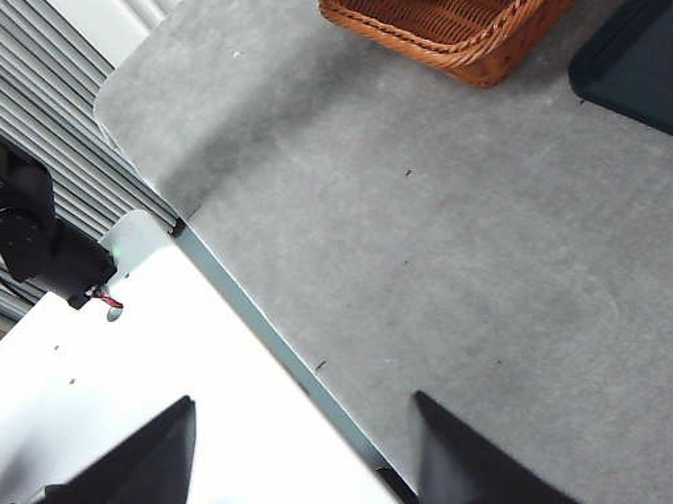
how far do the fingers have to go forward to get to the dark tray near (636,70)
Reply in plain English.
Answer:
Ignoring sideways offset, the dark tray is ahead of the fingertips along the tool axis by 29.8 cm.
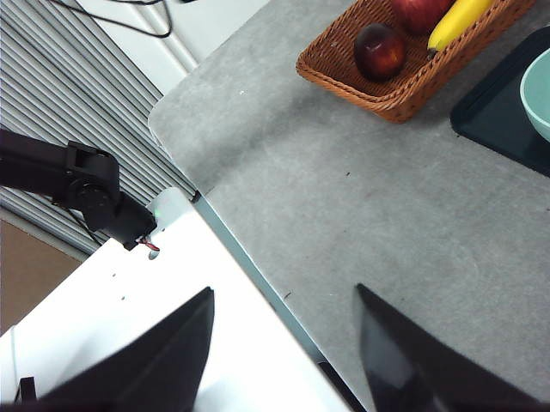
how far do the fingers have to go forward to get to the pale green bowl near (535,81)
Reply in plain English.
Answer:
Ignoring sideways offset, the pale green bowl is ahead of the fingertips along the tool axis by 26.0 cm.
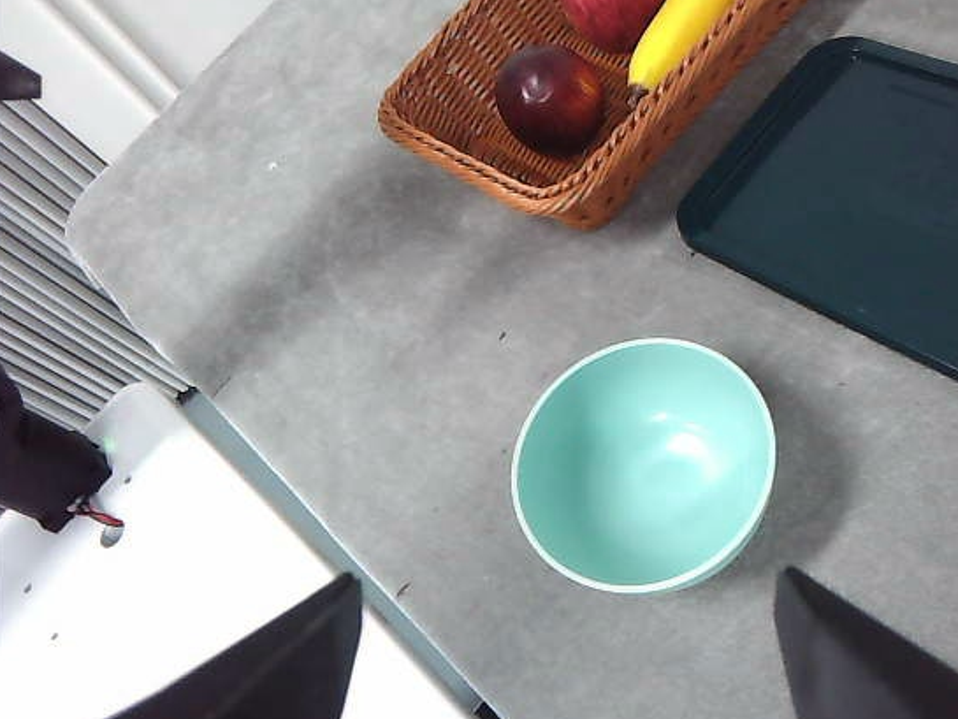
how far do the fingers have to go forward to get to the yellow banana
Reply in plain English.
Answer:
Ignoring sideways offset, the yellow banana is ahead of the fingertips along the tool axis by 40.6 cm.
